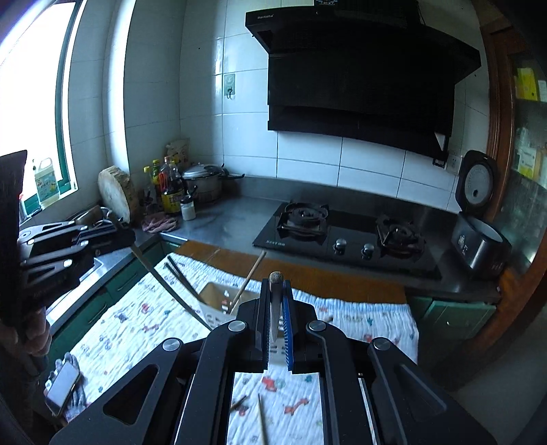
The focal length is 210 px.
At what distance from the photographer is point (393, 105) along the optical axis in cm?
67.5

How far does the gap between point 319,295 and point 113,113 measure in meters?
1.269

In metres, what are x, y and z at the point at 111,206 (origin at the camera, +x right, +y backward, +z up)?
(-0.829, -0.846, 0.135)

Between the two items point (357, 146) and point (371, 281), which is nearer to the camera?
point (371, 281)

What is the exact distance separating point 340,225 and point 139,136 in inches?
44.08

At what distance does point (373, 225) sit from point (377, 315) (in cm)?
56.7

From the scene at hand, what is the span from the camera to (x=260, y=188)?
1156 millimetres

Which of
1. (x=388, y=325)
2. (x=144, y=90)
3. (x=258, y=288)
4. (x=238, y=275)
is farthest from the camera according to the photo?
(x=144, y=90)

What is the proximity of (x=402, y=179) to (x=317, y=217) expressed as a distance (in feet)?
1.704

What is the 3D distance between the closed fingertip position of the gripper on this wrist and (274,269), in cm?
52.5

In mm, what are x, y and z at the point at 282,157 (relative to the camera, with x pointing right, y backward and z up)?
(52, -1061, 398)

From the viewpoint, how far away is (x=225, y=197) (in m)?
1.179

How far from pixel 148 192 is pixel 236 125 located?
586 millimetres

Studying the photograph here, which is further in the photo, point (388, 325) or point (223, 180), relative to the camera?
point (223, 180)

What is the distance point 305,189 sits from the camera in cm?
108.0

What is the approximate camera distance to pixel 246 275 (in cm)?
61.9

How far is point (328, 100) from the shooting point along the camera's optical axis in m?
0.767

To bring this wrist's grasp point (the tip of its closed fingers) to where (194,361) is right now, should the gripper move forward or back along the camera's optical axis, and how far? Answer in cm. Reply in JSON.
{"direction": "back", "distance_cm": 6.4}

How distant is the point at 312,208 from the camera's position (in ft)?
3.139

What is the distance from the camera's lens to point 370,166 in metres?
0.932

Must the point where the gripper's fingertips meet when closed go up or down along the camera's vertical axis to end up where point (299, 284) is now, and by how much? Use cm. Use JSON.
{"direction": "down", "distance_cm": 11.2}

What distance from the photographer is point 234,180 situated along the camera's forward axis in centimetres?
118.1

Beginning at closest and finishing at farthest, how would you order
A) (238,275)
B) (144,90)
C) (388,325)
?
(388,325)
(238,275)
(144,90)

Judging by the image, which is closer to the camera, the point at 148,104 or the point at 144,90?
the point at 144,90

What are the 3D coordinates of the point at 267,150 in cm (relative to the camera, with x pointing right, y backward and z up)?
(-2.8, -106.9, 44.0)

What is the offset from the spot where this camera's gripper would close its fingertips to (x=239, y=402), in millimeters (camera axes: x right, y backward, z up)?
(-62, -162, -275)

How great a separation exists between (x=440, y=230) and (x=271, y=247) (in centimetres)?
95.1
